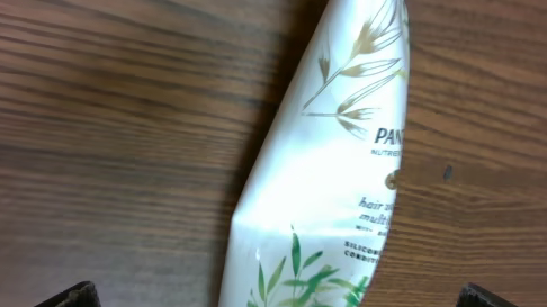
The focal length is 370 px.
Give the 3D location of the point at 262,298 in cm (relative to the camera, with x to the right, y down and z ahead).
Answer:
(-0.4, 5.8, 14.5)

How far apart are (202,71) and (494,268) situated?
20.5cm

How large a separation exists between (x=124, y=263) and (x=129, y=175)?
1.69 inches

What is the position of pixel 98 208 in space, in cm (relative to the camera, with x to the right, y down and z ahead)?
(-7.8, 2.5, 16.3)

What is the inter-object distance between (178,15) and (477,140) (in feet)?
0.54

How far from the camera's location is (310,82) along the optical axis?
5.14 inches

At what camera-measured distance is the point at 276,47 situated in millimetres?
166

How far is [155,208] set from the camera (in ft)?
0.55

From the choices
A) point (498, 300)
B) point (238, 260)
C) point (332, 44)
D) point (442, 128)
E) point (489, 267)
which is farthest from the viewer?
point (489, 267)

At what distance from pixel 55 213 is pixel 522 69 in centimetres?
24.3

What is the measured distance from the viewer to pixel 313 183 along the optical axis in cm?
13.4

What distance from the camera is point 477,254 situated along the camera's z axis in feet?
0.70

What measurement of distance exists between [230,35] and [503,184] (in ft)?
0.57

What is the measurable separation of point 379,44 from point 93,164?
126mm

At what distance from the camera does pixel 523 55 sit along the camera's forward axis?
0.19 metres

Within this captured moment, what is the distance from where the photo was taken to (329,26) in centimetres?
12.7

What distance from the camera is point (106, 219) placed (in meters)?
0.16

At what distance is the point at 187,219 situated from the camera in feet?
0.57

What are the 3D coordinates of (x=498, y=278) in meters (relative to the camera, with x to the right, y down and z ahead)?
(0.139, 0.077, 0.220)

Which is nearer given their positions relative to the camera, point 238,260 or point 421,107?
point 238,260

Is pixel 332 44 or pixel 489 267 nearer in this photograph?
pixel 332 44

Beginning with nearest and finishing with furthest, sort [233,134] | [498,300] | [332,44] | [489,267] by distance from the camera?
[498,300]
[332,44]
[233,134]
[489,267]

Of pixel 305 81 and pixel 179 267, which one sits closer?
pixel 305 81
